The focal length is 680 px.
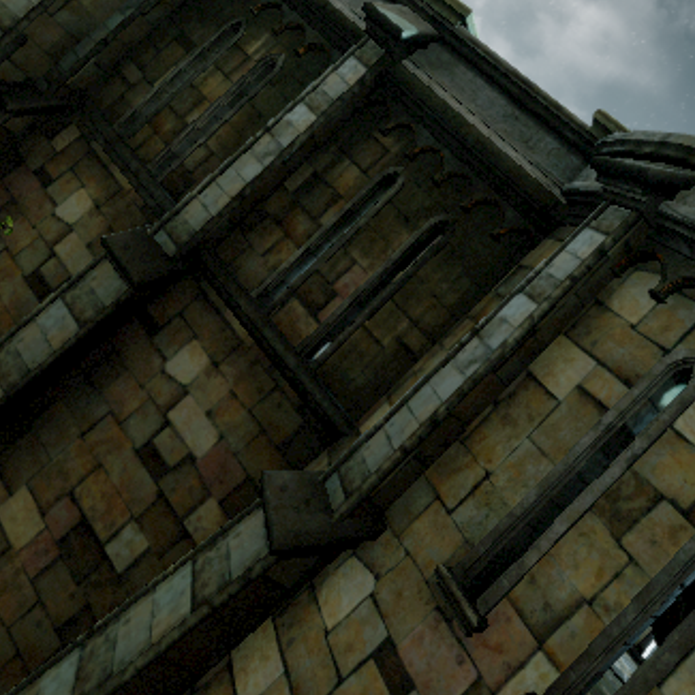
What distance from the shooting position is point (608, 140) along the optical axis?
282 inches

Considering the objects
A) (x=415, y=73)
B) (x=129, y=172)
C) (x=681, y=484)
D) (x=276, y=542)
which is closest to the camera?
(x=681, y=484)

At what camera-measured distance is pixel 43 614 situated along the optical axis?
880cm

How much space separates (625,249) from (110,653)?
566 cm

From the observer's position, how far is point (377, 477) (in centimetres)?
621

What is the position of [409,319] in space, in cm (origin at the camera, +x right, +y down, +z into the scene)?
(78, -40, 833)

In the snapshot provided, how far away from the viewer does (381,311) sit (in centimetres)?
846

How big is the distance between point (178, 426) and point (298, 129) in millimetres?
3988

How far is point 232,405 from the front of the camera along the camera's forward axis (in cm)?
877

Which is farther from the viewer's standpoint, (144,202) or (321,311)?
(144,202)

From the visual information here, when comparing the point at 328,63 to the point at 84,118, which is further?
the point at 84,118

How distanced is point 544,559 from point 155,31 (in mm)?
9364

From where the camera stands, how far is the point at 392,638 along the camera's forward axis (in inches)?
222

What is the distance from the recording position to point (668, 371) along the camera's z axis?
5196 mm

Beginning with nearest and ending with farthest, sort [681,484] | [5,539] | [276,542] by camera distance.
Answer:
[681,484], [276,542], [5,539]

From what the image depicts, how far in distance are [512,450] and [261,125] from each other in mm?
5967

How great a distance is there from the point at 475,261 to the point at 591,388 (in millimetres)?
2947

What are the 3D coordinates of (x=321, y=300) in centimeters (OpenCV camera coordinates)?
(-29, -66, 873)

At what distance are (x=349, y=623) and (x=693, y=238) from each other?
418 cm

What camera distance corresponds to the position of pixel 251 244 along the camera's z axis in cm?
917

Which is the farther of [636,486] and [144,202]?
[144,202]

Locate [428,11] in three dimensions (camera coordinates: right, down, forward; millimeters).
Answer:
(1099, -4588, 8582)

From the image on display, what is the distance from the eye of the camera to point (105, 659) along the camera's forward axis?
663 centimetres
